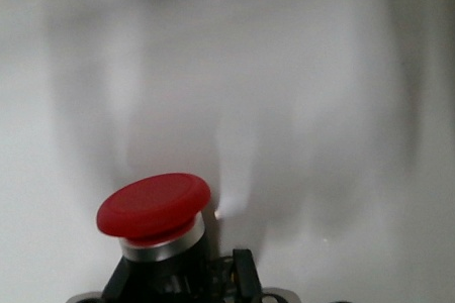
How far does the red button lie from the point of view of this shot? Spell it out.

thirteen centimetres

What is the real-world size of the red button at its longest? Spell it out.

four centimetres

